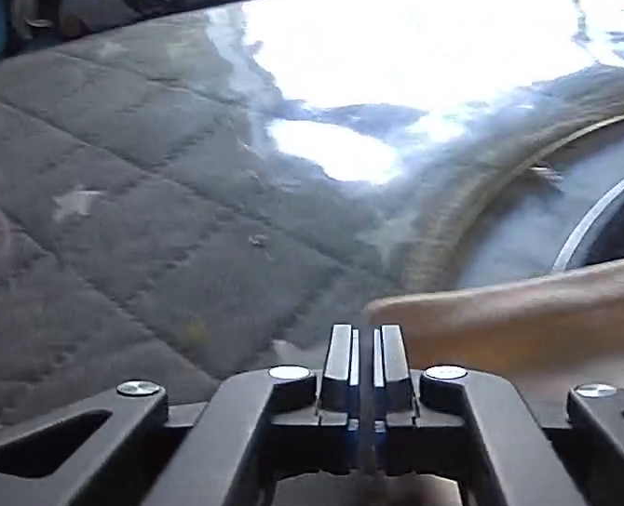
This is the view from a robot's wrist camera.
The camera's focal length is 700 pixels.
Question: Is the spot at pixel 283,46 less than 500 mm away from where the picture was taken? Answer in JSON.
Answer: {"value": true}

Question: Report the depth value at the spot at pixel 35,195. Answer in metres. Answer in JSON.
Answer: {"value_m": 0.288}

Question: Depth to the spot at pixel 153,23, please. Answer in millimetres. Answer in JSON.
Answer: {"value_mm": 415}

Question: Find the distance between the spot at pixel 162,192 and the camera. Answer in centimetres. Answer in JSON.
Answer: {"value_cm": 27.1}

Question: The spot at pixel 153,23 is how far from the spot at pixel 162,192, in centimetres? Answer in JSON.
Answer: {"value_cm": 19.3}

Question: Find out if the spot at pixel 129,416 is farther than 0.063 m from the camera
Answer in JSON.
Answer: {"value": true}

